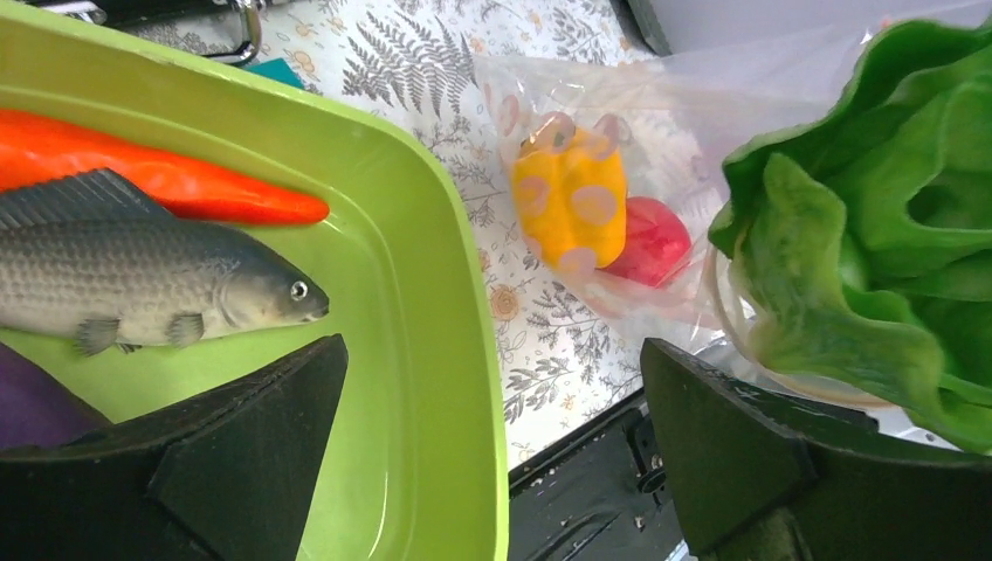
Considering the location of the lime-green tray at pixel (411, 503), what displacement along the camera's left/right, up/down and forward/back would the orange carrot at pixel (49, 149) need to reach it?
right by 5.5 inches, down by 7.2 inches and forward by 3.1 inches

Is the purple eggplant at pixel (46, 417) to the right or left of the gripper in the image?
left

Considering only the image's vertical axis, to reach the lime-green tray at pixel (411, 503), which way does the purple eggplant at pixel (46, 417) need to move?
down

